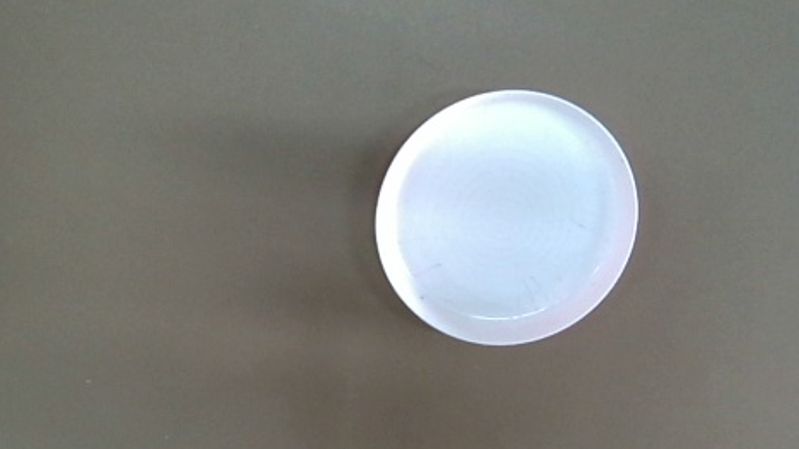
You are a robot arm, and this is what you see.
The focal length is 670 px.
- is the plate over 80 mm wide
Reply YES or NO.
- YES.
